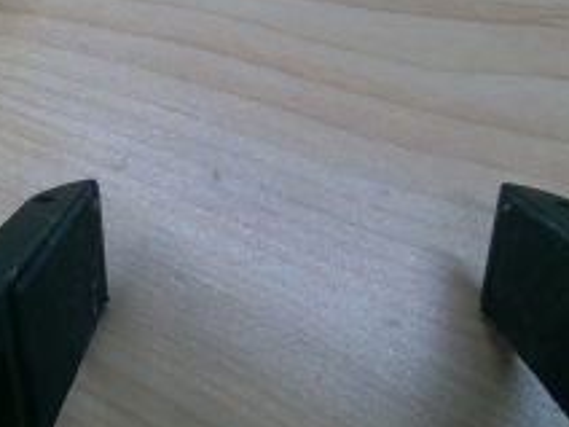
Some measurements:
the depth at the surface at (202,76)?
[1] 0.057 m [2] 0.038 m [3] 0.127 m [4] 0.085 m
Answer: 3
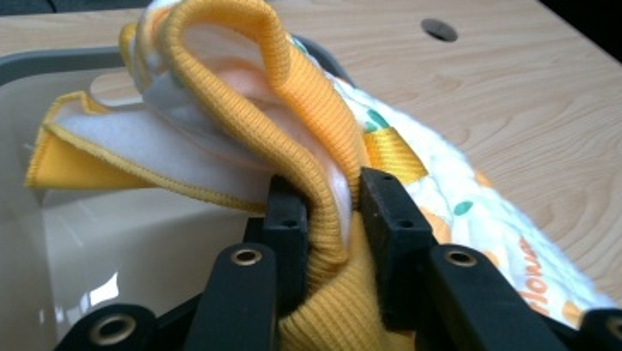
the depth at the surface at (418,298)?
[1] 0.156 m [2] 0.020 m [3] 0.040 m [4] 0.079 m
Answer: 4
